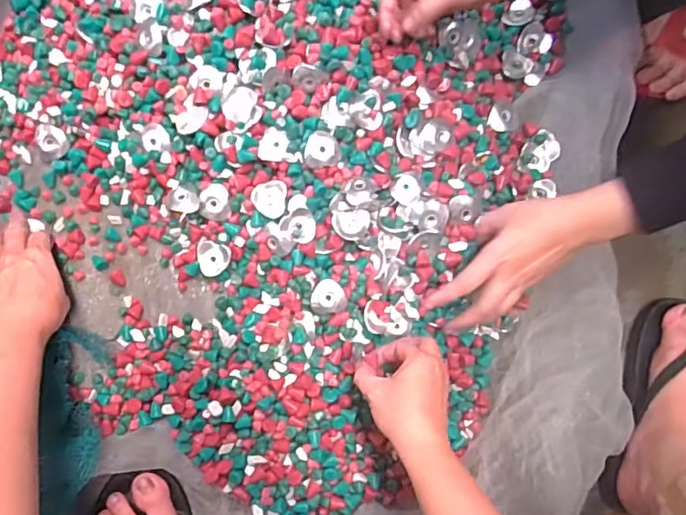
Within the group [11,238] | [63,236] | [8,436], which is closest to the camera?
[8,436]

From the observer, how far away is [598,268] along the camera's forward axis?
58.2 cm

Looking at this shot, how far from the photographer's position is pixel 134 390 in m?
0.516

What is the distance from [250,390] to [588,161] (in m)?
0.439

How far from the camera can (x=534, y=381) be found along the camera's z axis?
55.1 centimetres

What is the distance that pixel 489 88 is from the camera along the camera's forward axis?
2.080ft

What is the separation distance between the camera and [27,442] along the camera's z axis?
13.26 inches

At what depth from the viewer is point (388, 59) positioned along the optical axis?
0.579 m

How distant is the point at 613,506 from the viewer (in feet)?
1.877

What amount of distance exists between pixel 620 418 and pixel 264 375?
0.333 meters

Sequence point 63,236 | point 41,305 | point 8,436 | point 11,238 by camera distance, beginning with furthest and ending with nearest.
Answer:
point 63,236, point 11,238, point 41,305, point 8,436

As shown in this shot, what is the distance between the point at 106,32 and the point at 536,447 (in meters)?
0.574

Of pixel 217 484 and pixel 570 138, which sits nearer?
pixel 217 484

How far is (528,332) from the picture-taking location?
57.4 cm

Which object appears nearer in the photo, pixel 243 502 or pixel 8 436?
pixel 8 436

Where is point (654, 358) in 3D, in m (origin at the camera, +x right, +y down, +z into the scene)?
(0.322, 0.109, 0.592)

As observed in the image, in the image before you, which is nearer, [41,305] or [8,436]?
[8,436]

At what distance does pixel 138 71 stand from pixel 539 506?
1.820 feet

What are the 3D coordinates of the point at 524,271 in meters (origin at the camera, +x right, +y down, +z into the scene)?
(0.162, 0.015, 0.511)

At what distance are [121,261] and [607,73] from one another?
55.0 cm

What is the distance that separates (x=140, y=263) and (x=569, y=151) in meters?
0.482

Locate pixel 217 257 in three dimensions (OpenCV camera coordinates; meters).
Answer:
(-0.129, 0.002, 0.547)

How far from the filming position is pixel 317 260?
0.546 m
